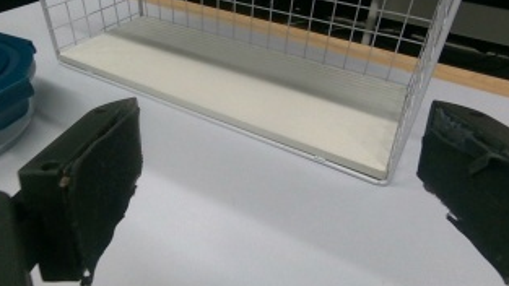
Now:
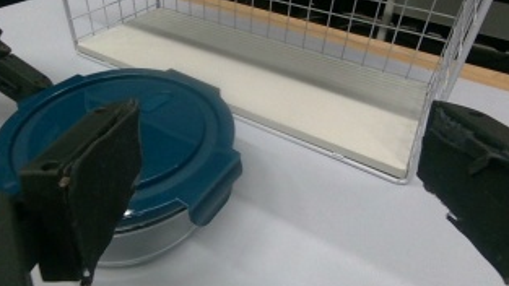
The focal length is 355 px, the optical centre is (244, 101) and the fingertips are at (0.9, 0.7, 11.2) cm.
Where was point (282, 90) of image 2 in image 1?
[264, 95]
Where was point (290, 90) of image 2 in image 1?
[272, 95]
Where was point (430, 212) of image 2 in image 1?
[412, 212]
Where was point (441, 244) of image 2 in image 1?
[425, 245]
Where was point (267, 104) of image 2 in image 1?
[249, 110]
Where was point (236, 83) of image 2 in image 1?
[219, 90]
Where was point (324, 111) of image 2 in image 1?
[306, 115]
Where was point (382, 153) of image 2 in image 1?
[364, 155]
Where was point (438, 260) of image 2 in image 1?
[421, 260]
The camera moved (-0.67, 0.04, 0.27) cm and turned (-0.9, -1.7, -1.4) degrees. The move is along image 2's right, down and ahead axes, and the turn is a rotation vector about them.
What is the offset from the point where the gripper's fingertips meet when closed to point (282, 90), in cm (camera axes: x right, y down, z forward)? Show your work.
Same point in image 1: (264, 95)
Lens distortion: small
With the camera's turn undone = (264, 95) rotated by (0.9, 1.7, 1.4) degrees = (275, 90)
Disparity in x = 275 − 282 = -7 px, too small to triangulate
Estimated depth ≈ 37.3 cm
Right of the camera = (x − centre x) × depth / focal length = (282 − 244) × 37.3 / 355 = 4.0 cm
Down from the camera = (y − centre y) × depth / focal length = (90 − 101) × 37.3 / 355 = -1.2 cm
From the fingertips = (right, down, depth) − fingertips = (4.0, -1.2, 37.3) − (0.9, 0.7, 11.2) = (3.1, -1.9, 26.1) cm
If I closed now, would that point be between the fingertips? no
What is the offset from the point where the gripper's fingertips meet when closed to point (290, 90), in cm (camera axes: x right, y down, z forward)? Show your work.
Same point in image 1: (272, 95)
Lens distortion: small
With the camera's turn undone = (272, 95) rotated by (0.9, 1.7, 1.4) degrees = (283, 90)
Disparity in x = 283 − 290 = -7 px, too small to triangulate
Estimated depth ≈ 37.4 cm
Right of the camera = (x − centre x) × depth / focal length = (290 − 244) × 37.4 / 355 = 4.8 cm
Down from the camera = (y − centre y) × depth / focal length = (90 − 101) × 37.4 / 355 = -1.2 cm
From the fingertips = (right, down, depth) − fingertips = (4.8, -1.2, 37.4) − (0.9, 0.7, 11.2) = (3.9, -1.9, 26.2) cm
If I closed now, would that point be between the fingertips? no
